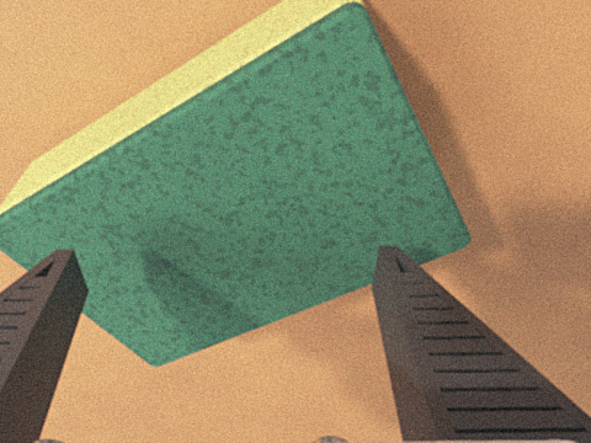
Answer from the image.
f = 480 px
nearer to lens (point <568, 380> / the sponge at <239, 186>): sponge at <239, 186>
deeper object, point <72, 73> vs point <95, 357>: point <95, 357>
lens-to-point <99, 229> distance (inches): 4.9
